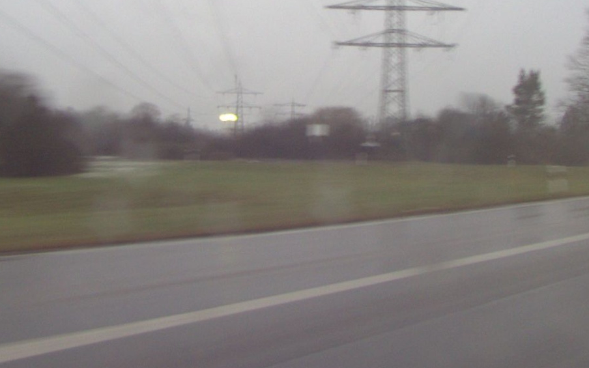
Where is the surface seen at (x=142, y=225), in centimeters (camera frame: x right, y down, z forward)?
(-312, 81, 1309)

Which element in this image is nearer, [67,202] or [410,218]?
[410,218]

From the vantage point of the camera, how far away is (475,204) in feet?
59.8

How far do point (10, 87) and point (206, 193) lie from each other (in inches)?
554

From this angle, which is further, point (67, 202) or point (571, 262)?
point (67, 202)

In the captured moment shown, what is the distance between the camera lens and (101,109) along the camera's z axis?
220 ft

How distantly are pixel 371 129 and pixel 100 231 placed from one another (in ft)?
184

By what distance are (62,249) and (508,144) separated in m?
73.8

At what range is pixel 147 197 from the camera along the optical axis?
3295cm

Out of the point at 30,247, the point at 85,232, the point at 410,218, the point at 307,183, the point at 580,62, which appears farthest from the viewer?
the point at 580,62

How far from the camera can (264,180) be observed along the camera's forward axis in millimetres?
38764

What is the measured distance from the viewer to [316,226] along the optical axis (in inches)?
517

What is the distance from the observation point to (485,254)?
979 cm

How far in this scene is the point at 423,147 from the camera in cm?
7750

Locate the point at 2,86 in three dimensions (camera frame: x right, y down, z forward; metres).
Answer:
(-17.15, -5.44, 36.56)

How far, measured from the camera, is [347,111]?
232 ft

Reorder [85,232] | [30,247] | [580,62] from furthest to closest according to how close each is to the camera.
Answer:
[580,62]
[85,232]
[30,247]

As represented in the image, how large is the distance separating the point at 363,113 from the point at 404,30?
9855 mm

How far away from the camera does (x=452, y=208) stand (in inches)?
681

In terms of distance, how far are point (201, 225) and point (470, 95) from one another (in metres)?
10.2

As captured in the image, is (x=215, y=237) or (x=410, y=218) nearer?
(x=215, y=237)

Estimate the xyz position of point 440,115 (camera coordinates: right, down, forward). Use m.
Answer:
(16.48, -7.51, 74.47)

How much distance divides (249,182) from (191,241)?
2678 centimetres
